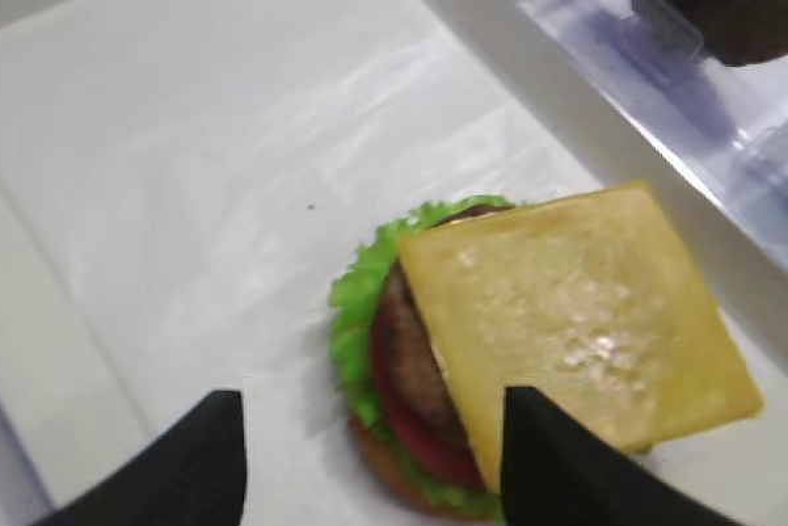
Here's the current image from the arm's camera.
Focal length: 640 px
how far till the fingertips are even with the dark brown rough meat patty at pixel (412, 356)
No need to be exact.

7 cm.

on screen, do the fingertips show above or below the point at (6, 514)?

Above.

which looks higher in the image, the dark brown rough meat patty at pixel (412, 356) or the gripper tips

The dark brown rough meat patty at pixel (412, 356).

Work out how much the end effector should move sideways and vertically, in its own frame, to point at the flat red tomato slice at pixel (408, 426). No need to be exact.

Right by 1 cm, then down by 4 cm.

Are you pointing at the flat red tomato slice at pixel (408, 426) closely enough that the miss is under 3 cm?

Nope.

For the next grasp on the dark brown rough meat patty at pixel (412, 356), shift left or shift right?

Right.

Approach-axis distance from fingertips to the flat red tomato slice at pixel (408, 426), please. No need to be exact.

6 cm.

